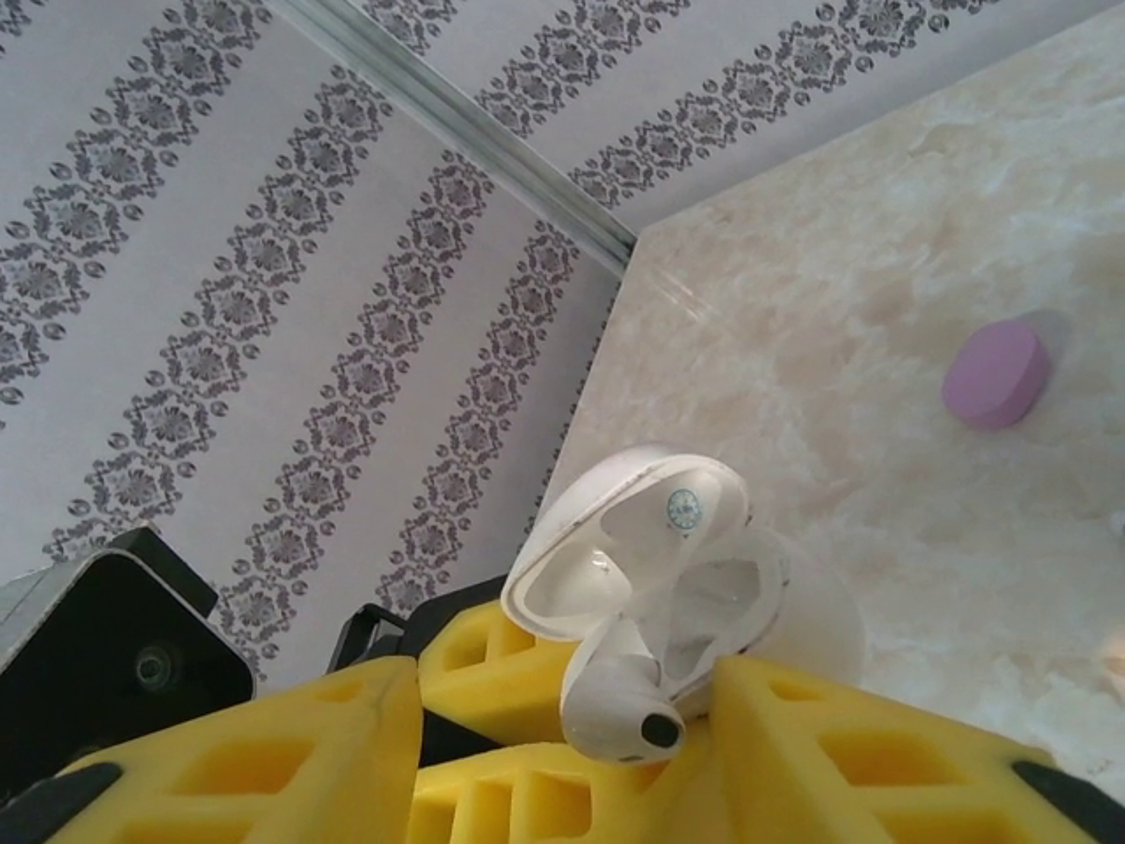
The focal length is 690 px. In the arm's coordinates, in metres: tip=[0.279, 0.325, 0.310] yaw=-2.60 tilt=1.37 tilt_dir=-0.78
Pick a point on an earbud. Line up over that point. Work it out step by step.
Earbud: pixel (619, 700)
Going straight down, the gripper lands at: (572, 692)
Offset right in the image ≈ 0.008 m
Offset up in the image ≈ -0.004 m
Image right, in the arm's axes = (cos(yaw), sin(yaw)) = (cos(-2.60), sin(-2.60)) = (-0.857, -0.516)
Image up, in the arm's axes = (-sin(yaw), cos(yaw)) = (0.516, -0.857)
Move = offset right × image right + offset up × image up = 0.008 × (-0.857, -0.516) + (-0.004) × (0.516, -0.857) = (-0.009, -0.001) m
New position = tip + move = (0.279, 0.325) + (-0.009, -0.001) = (0.270, 0.324) m
Distance to move = √((-0.009)² + (-0.001)²) = 0.009 m
Lined up before moving (within 0.02 m)? 0.009 < 0.02, so yes
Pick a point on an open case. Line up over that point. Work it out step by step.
Open case: pixel (677, 563)
Going straight down, the gripper lands at: (572, 692)
Offset right in the image ≈ 0.011 m
Offset up in the image ≈ 0.020 m
Image right, in the arm's axes = (cos(yaw), sin(yaw)) = (cos(-2.60), sin(-2.60)) = (-0.857, -0.516)
Image up, in the arm's axes = (-sin(yaw), cos(yaw)) = (0.516, -0.857)
Move = offset right × image right + offset up × image up = 0.011 × (-0.857, -0.516) + 0.020 × (0.516, -0.857) = (0.001, -0.023) m
New position = tip + move = (0.279, 0.325) + (0.001, -0.023) = (0.280, 0.302) m
Distance to move = √(0.001² + (-0.023)²) = 0.023 m
Lined up before moving (within 0.02 m)? 0.023 ≥ 0.02, so no
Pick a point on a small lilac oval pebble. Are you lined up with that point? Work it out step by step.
Small lilac oval pebble: pixel (997, 373)
Going straight down, the gripper lands at: (572, 692)
Offset right in the image ≈ 0.041 m
Offset up in the image ≈ 0.239 m
Image right, in the arm's axes = (cos(yaw), sin(yaw)) = (cos(-2.60), sin(-2.60)) = (-0.857, -0.516)
Image up, in the arm's axes = (-sin(yaw), cos(yaw)) = (0.516, -0.857)
Move = offset right × image right + offset up × image up = 0.041 × (-0.857, -0.516) + 0.239 × (0.516, -0.857) = (0.088, -0.226) m
New position = tip + move = (0.279, 0.325) + (0.088, -0.226) = (0.367, 0.099) m
Distance to move = √(0.088² + (-0.226)²) = 0.243 m
Lined up (within 0.02 m)? 0.243 ≥ 0.02, so no
